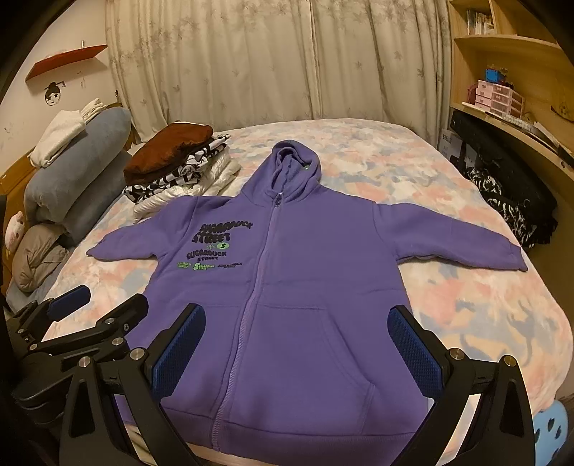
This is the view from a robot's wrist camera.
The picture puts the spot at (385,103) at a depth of 131.0 cm.
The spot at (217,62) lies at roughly 109.6 cm from the camera.
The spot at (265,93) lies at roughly 125.9 cm from the camera.
